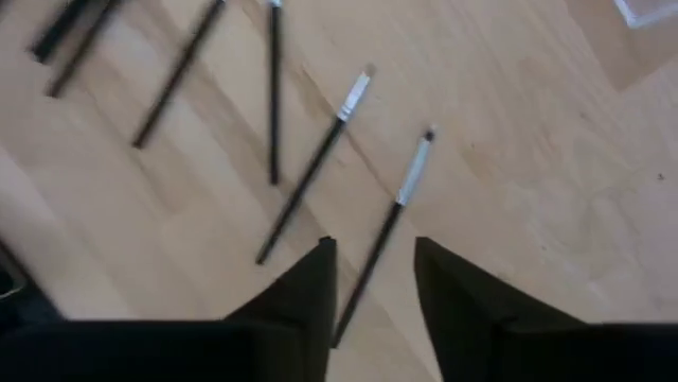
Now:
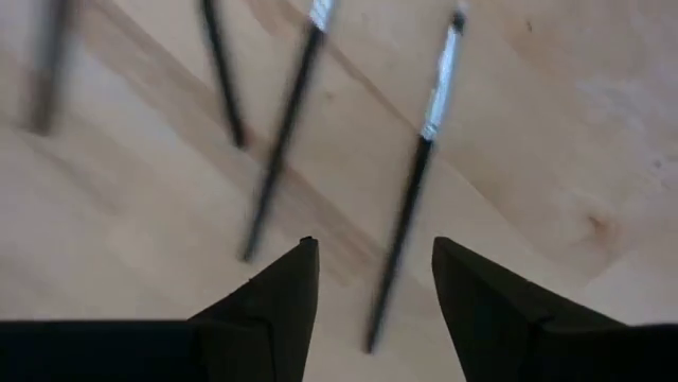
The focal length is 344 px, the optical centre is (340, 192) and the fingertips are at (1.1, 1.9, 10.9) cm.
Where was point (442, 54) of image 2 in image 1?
[416, 153]
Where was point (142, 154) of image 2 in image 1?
[205, 177]
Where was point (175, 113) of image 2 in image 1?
[235, 154]
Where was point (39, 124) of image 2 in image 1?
[139, 141]
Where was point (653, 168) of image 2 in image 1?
[541, 250]
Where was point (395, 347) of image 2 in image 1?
[354, 345]
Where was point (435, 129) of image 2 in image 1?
[405, 199]
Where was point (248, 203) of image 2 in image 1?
[270, 224]
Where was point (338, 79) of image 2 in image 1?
[348, 154]
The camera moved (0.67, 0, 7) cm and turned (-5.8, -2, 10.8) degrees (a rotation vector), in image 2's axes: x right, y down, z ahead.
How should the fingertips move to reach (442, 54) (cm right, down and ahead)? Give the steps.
Same point in image 1: (416, 153)
Lens distortion: small
Without the rotation = (416, 153) rotated by (5.8, 2, -10.8) degrees = (418, 102)
Shift in y = 102 - 54 = 48 px
Pixels from centre = 102 - 192 = -90 px
Depth = (focal length * move down - pixels from centre * move ahead) / shift = (344 * 0 - (-90) * 7) / 48 = (0 - (-630)) / 48 = 630 / 48 = 13.1 cm
Right of the camera = (x - centre x) * depth / focal length = (442 - 340) * 13.1 / 344 = 3.9 cm
Down from the camera = (y - centre y) * depth / focal length = (54 - 192) * 13.1 / 344 = -5.3 cm
From the fingertips = (right, down, depth) - fingertips = (3.9, -5.3, 13.1) - (1.1, 1.9, 10.9) = (2.8, -7.2, 2.2) cm
Between the fingers? no
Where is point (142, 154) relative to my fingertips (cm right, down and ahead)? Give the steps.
Same point in image 1: (205, 177)
Lens distortion: small
Without the rotation = (205, 177) rotated by (5.8, 2, -10.8) degrees = (214, 167)
Shift in x = 214 - 142 = 72 px
Pixels from centre = 214 - 340 = -126 px
Depth = (focal length * move right - pixels from centre * move ahead) / shift = (344 * 0.67 - (-126) * 7) / 72 = (230.48 - (-882)) / 72 = 1112.48 / 72 = 15.5 cm
Right of the camera = (x - centre x) * depth / focal length = (142 - 340) * 15.5 / 344 = -8.9 cm
Down from the camera = (y - centre y) * depth / focal length = (154 - 192) * 15.5 / 344 = -1.7 cm
From the fingertips = (right, down, depth) - fingertips = (-8.9, -1.7, 15.5) - (1.1, 1.9, 10.9) = (-10.0, -3.6, 4.6) cm
Between the fingers? no
